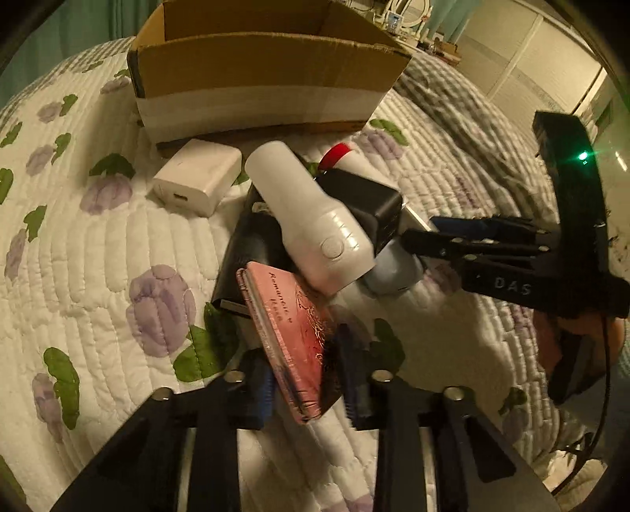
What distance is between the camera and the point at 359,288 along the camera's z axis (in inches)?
6.54

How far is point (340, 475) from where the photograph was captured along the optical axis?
9.5 centimetres

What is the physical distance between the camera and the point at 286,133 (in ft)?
0.656

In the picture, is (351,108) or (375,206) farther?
(351,108)

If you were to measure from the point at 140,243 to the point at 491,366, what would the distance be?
0.929ft

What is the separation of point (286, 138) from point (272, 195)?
0.110 meters

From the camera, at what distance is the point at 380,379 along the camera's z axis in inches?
2.97

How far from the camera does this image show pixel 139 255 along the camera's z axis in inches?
4.58

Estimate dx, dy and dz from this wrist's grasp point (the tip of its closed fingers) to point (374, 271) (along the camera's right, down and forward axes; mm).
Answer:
(48, -33, 33)

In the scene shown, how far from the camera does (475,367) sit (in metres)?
0.153

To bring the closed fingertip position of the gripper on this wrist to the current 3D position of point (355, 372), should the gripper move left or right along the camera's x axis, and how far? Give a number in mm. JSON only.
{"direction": "right", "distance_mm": 18}

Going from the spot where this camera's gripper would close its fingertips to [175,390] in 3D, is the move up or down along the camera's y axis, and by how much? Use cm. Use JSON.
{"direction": "down", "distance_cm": 2.6}

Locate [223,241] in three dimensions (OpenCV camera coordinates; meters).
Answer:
(-0.052, -0.017, 0.146)

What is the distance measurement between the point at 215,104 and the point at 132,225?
10.0 cm

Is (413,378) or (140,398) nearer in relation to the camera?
(140,398)

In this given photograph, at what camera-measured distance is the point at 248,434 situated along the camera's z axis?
0.097 metres

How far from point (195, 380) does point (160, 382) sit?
0.020 m

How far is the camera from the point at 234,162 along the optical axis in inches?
6.10

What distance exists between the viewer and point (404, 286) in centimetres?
16.8

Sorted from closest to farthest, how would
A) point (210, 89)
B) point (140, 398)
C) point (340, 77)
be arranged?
point (140, 398), point (210, 89), point (340, 77)

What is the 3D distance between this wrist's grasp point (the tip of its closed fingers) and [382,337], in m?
0.056

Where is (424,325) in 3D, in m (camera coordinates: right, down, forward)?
(0.089, 0.042, 0.163)

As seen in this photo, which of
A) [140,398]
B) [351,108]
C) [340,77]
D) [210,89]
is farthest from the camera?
[351,108]

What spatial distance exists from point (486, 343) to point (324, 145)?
0.791 feet

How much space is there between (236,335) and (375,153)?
0.211 m

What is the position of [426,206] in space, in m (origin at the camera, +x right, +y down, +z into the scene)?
(0.114, -0.059, 0.203)
